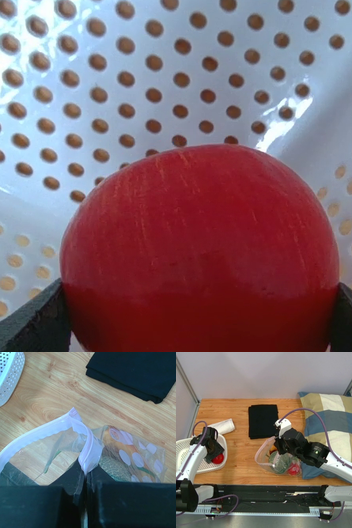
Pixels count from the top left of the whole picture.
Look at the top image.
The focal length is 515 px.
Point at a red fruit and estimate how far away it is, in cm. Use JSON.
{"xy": [201, 277], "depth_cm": 11.7}
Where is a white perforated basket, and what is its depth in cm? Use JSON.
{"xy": [50, 59], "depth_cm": 18.9}
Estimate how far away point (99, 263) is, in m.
0.124
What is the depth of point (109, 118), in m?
0.201
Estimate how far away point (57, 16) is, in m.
0.182
